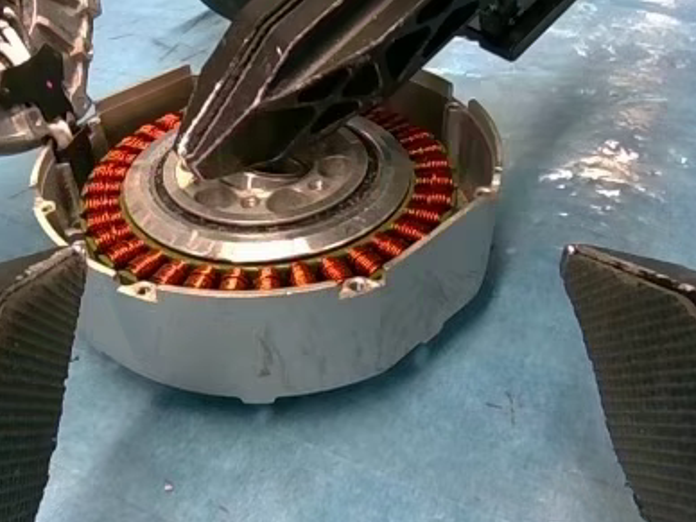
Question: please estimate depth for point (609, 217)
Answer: About 183 millimeters.

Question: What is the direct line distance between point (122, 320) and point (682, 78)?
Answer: About 205 millimeters.

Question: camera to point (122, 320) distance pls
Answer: About 120 millimeters.

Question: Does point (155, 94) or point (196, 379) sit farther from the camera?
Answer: Point (155, 94).

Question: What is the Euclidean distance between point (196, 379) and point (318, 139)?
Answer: About 59 millimeters.

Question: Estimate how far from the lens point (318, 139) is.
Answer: About 153 millimeters.

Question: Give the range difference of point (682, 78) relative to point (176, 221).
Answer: About 106 millimeters.

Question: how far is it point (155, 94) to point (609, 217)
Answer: About 117 millimeters.

